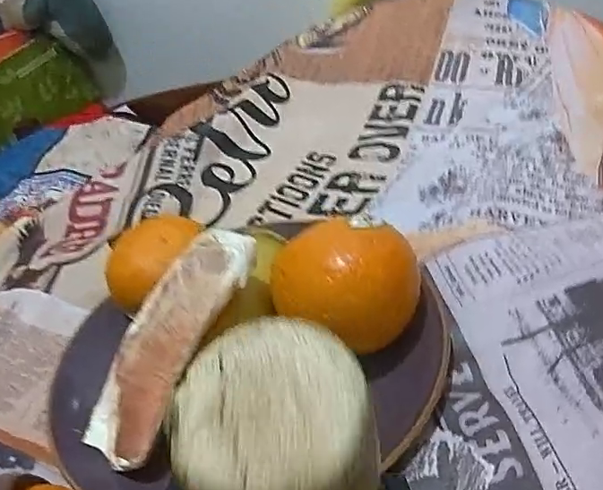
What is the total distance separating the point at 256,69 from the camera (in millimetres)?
660

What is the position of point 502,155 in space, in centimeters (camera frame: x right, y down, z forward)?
(14.6, -7.0, 38.9)

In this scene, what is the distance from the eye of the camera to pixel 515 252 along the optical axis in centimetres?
27.6

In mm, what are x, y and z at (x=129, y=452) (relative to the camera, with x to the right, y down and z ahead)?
(-72, 85, 211)

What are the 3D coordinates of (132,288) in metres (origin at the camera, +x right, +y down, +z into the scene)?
(-0.085, 0.020, 0.271)

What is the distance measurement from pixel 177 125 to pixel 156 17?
1073mm

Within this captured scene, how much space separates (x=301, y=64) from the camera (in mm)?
560

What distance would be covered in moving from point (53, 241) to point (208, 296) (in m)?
0.242

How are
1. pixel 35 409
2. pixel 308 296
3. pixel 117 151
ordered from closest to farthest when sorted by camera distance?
pixel 308 296
pixel 35 409
pixel 117 151

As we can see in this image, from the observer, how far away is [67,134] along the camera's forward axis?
105.2cm

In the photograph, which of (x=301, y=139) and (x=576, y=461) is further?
(x=301, y=139)

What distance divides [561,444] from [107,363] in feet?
0.724

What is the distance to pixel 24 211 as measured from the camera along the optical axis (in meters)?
0.465

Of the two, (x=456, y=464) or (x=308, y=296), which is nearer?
(x=456, y=464)

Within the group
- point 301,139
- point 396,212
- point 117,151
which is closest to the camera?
point 396,212

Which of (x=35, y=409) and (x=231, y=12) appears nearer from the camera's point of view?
(x=35, y=409)

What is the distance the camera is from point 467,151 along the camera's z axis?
407 millimetres

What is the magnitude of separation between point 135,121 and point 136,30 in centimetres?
74.2

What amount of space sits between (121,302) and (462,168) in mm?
251

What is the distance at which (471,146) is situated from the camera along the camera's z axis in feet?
1.355

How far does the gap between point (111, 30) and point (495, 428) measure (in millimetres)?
1767

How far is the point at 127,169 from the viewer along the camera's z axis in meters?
0.450

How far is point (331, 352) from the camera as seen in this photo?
0.317 ft
